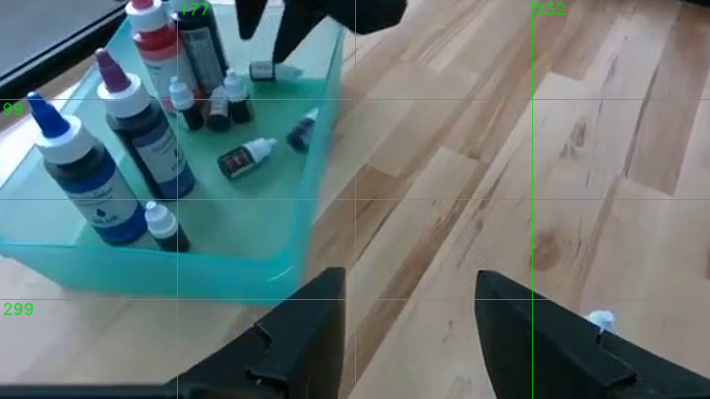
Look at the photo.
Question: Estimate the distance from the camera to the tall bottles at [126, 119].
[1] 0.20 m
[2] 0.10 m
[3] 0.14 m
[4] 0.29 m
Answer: 4

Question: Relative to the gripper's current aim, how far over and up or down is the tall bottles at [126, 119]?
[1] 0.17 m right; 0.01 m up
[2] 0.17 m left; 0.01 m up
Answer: 2

